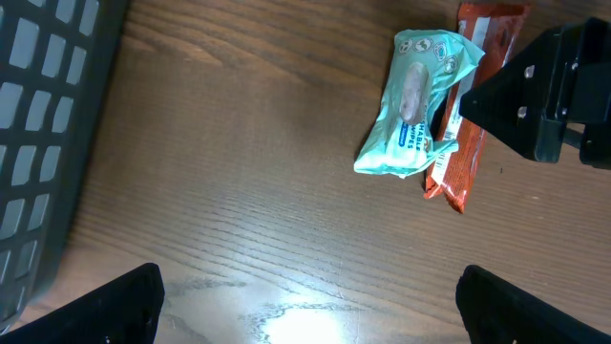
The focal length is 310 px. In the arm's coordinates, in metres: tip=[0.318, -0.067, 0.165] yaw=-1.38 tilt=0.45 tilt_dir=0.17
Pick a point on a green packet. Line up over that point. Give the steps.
Green packet: pixel (435, 57)
Spot straight below the gripper: (305, 209)
Offset right in the picture ≈ 0.094 m
Offset up in the picture ≈ 0.115 m
Picture right, in the arm's axes = (cos(yaw), sin(yaw)) = (cos(-1.38), sin(-1.38)) = (0.190, -0.982)
Picture up, in the arm's axes = (-sin(yaw), cos(yaw)) = (0.982, 0.190)
Move = offset right × picture right + offset up × picture up = 0.094 × (0.190, -0.982) + 0.115 × (0.982, 0.190) = (0.131, -0.070) m
Target = tip + move = (0.318, -0.067) + (0.131, -0.070) = (0.449, -0.137) m
Length of the move = √(0.131² + (-0.070)²) = 0.149 m
Lined up already (within 0.02 m)? 0.149 ≥ 0.02, so no
